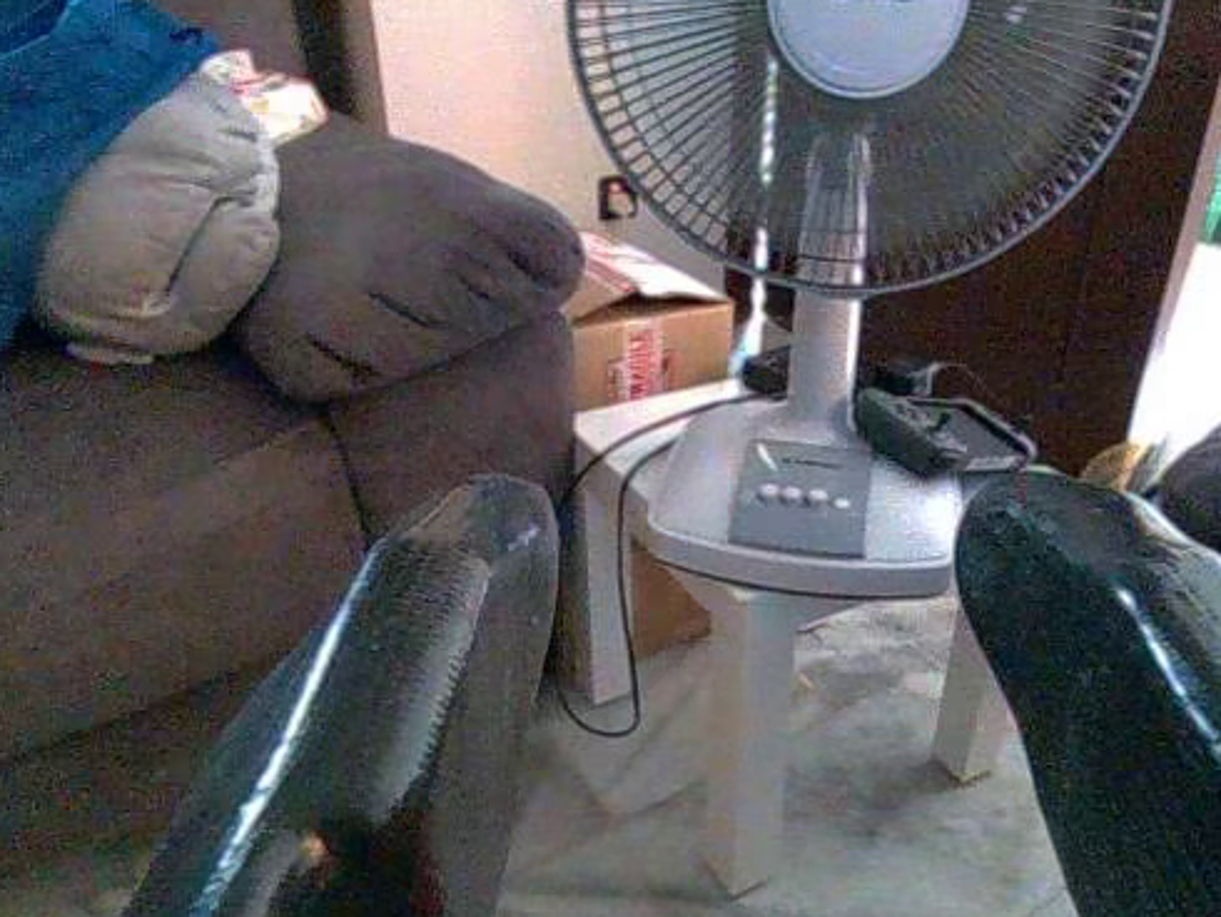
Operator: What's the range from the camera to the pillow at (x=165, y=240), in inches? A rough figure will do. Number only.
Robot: 31
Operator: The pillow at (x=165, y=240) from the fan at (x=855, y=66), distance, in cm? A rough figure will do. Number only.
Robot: 56
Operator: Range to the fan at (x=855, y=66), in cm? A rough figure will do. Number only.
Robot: 55
